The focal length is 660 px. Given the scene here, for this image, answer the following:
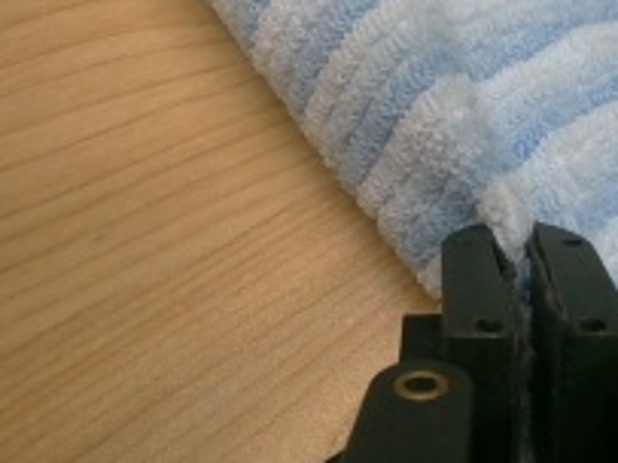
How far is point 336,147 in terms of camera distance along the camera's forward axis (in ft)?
0.374

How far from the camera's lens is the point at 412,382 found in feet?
0.231

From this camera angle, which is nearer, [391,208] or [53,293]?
[391,208]

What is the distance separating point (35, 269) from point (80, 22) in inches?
2.40

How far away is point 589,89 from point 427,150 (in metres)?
0.042

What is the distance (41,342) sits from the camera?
0.118 metres

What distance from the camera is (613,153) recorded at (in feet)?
0.348

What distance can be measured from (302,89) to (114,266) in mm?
45

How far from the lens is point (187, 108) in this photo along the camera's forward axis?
0.142m

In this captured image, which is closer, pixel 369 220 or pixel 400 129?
pixel 400 129

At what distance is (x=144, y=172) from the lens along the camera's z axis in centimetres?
13.5

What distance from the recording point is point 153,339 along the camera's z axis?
0.117m

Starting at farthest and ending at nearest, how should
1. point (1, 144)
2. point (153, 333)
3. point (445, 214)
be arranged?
1. point (1, 144)
2. point (153, 333)
3. point (445, 214)

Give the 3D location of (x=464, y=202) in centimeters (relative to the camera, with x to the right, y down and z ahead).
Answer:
(2.3, -0.4, 9.5)

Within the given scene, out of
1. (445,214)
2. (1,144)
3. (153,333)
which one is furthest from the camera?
(1,144)

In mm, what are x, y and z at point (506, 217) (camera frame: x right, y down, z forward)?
(29, -2, 92)

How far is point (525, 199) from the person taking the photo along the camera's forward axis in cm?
9.7

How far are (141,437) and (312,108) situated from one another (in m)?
0.060

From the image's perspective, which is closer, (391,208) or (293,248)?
(391,208)

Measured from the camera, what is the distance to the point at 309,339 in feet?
0.375

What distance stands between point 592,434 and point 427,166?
0.045 metres

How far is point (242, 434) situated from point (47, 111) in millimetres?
78

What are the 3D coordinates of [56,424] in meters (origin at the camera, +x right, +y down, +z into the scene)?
(-0.038, 0.030, 0.111)
